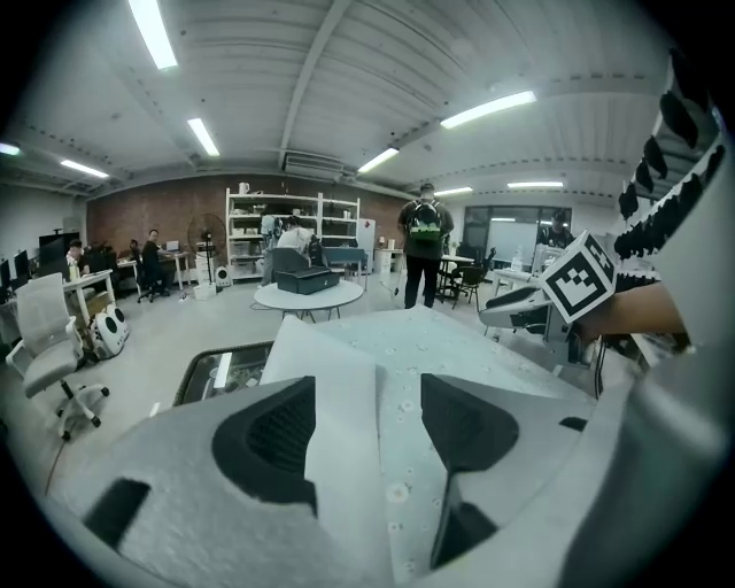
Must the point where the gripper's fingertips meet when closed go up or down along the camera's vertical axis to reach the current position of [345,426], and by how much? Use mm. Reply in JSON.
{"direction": "down", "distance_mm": 128}

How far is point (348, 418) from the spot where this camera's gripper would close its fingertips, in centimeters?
16.4

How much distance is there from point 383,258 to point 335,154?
118.20 inches

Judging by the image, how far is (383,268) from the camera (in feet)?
16.85

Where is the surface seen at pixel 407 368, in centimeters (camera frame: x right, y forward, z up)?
(7.9, 32.3, -15.0)

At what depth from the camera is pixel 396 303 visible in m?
2.72

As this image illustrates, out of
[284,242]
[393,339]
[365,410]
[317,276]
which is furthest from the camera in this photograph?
[284,242]

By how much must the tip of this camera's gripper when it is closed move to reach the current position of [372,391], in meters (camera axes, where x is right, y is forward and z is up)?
(0.001, 0.151, -0.108)

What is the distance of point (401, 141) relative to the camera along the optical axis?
251.7cm

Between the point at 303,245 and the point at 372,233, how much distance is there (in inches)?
122.33

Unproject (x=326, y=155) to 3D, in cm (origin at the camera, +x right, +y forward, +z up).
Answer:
(-90.0, 320.1, 303.9)

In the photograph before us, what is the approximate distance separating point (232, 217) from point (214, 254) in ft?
3.03

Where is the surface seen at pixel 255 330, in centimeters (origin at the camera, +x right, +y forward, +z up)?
(-116.9, 161.1, -39.4)

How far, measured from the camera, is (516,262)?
3815 mm

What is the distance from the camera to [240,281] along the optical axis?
339.9 cm

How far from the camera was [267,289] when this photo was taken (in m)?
0.74

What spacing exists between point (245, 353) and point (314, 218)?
154.69 inches

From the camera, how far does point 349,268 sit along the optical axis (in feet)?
10.73

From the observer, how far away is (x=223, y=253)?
3.17 metres

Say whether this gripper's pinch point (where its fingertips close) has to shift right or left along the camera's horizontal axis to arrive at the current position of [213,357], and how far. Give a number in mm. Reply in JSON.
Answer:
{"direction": "left", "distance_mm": 337}

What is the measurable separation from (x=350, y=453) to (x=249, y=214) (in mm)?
4230

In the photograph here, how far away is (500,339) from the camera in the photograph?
159.4 centimetres

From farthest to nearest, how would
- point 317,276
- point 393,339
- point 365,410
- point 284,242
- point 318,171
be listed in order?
point 318,171 → point 284,242 → point 317,276 → point 393,339 → point 365,410

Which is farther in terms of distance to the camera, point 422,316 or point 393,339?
point 422,316

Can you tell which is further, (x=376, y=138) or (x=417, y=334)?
(x=376, y=138)

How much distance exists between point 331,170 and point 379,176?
1.60 metres

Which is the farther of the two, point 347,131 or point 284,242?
point 347,131
